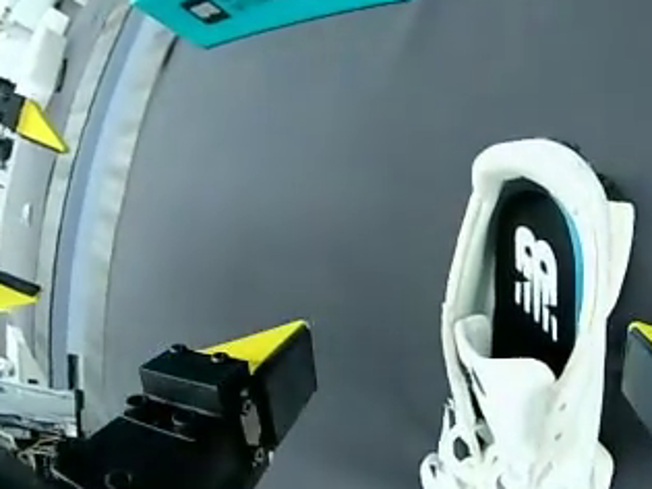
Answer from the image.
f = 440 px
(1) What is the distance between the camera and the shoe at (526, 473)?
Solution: Estimated at 16.3 cm.
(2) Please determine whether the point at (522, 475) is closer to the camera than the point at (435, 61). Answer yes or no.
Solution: yes
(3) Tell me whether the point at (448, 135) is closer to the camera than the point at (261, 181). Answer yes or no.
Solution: yes
